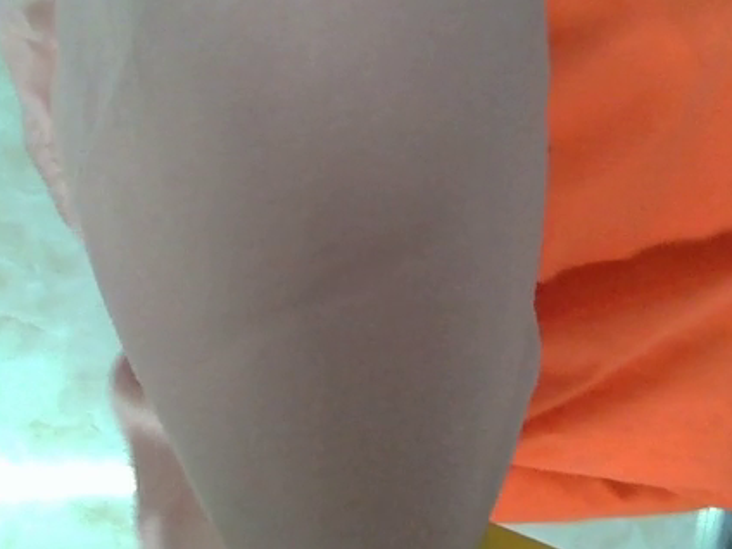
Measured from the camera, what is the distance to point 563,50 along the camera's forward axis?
236 mm

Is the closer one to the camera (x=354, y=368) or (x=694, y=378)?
(x=354, y=368)

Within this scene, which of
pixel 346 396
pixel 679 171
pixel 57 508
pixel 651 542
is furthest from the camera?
pixel 651 542

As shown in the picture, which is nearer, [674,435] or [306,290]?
[306,290]

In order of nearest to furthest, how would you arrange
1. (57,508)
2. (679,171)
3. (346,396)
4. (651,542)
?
(346,396) < (679,171) < (57,508) < (651,542)

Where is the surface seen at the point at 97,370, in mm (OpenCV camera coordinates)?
(-121, 43, 306)

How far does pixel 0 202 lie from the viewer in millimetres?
286

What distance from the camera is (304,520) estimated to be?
70 millimetres

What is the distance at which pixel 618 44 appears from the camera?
23.9 centimetres

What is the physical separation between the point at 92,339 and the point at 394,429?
26.2 centimetres

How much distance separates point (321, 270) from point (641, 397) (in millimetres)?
242

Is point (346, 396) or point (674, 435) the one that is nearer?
point (346, 396)

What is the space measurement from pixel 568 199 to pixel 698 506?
173 mm

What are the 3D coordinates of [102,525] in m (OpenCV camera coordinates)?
(-0.124, 0.118, 0.319)

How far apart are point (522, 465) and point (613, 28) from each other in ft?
0.581

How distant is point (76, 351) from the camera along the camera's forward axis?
303 mm

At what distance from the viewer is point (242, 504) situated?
0.073 metres

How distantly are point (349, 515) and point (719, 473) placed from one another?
297 mm

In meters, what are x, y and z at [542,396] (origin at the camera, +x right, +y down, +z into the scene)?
(0.073, 0.050, 0.278)

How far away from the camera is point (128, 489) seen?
1.047 feet

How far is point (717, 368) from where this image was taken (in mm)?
291

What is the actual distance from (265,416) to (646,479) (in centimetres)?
27.2

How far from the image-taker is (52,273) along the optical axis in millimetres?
295
